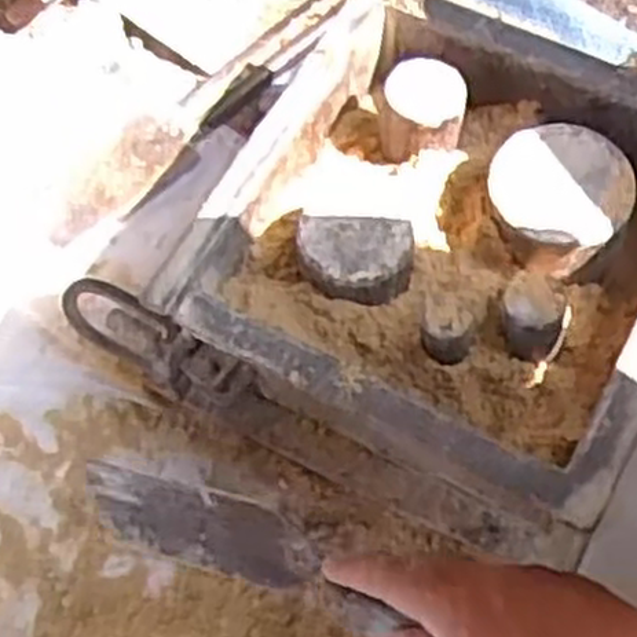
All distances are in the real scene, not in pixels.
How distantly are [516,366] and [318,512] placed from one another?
0.144 m

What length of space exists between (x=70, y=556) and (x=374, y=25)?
0.333 meters

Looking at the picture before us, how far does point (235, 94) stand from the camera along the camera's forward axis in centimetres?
67.5

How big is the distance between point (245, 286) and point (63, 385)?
0.139 metres

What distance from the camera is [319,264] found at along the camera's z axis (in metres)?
0.510

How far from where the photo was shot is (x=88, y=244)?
653mm

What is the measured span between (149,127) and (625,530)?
374 mm

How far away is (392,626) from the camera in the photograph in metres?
0.477

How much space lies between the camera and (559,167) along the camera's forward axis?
1.723 feet

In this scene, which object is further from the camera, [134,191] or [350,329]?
[134,191]

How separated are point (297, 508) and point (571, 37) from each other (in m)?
0.363

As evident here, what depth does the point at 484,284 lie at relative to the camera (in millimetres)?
511

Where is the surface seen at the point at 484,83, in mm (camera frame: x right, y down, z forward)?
(94, -133, 580)

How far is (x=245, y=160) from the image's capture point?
1.746 feet

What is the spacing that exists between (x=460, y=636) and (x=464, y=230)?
212mm

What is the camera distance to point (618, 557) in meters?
0.553

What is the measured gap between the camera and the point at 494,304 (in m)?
0.510

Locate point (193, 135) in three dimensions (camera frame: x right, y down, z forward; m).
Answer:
(-0.079, -0.117, 0.670)

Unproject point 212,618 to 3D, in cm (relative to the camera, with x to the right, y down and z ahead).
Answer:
(-5.3, 15.1, 54.5)
